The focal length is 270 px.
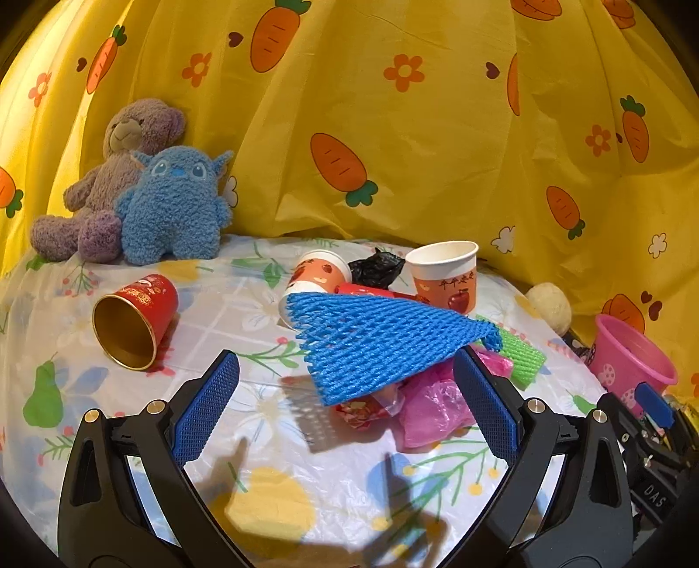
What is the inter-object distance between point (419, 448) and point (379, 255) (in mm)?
224

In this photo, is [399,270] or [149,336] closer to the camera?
[149,336]

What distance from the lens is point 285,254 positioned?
42.9 centimetres

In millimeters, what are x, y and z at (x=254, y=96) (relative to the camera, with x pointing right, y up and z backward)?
(-162, 322, -369)

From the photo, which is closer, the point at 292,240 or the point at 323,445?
the point at 323,445

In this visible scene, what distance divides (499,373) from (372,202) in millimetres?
402

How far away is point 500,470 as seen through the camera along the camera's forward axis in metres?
0.149

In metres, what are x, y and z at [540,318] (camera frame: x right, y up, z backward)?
(0.370, -0.076, -0.404)

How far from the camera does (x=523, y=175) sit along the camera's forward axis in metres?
0.431

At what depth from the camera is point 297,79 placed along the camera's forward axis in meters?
0.304

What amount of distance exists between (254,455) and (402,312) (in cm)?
14.1

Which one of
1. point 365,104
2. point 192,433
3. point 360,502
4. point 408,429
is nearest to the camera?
point 192,433

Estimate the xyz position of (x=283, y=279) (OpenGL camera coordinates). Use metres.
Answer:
(-0.087, -0.001, -0.362)

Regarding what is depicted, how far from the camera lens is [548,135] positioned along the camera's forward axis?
414 millimetres

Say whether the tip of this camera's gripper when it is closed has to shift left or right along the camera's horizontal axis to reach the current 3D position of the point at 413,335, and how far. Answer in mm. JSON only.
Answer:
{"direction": "right", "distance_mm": 40}

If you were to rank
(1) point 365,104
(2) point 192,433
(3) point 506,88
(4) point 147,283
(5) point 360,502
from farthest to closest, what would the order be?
(1) point 365,104
(3) point 506,88
(4) point 147,283
(5) point 360,502
(2) point 192,433

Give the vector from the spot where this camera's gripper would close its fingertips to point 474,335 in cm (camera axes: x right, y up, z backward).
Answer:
(8.8, -0.4, -3.5)

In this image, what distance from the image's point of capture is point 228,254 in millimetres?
393

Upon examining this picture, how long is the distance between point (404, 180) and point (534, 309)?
0.359 m

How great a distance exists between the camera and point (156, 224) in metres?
0.307

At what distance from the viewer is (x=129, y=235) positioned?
0.937 ft

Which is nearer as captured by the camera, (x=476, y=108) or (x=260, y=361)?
(x=260, y=361)

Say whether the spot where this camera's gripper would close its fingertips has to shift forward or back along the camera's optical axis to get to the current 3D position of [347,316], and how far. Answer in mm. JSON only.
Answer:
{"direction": "forward", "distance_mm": 25}

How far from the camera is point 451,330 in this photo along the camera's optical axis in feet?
0.531

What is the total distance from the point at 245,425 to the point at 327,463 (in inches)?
2.58

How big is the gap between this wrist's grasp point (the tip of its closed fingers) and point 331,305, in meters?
0.037

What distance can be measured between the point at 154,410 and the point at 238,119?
47.7cm
